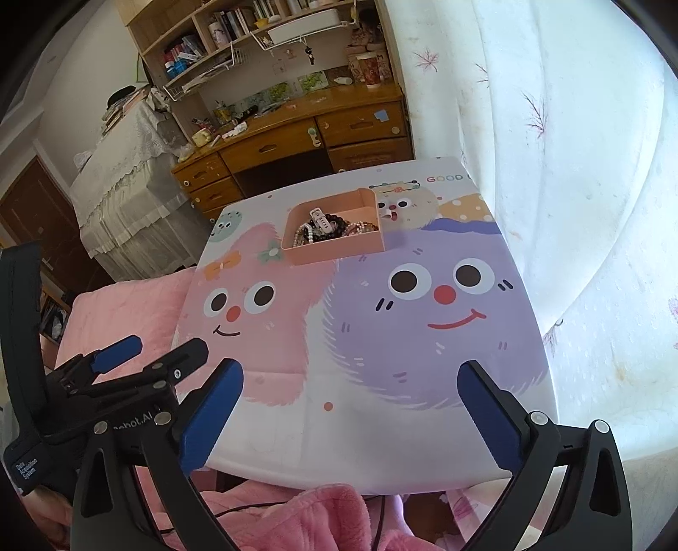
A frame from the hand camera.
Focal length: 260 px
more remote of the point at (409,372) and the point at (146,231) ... the point at (146,231)
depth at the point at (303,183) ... 63.9 cm
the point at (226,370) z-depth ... 9.5 cm
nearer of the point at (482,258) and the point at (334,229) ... the point at (482,258)
